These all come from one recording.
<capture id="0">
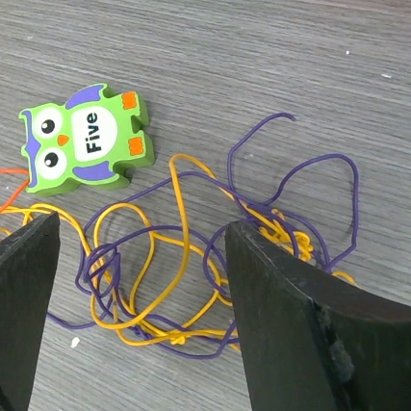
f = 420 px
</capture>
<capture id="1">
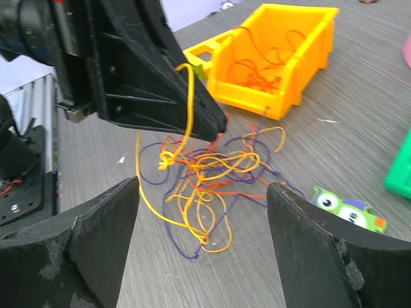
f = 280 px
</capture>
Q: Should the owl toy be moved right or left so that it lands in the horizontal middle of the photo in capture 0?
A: right
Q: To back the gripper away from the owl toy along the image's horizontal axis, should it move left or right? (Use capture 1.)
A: left
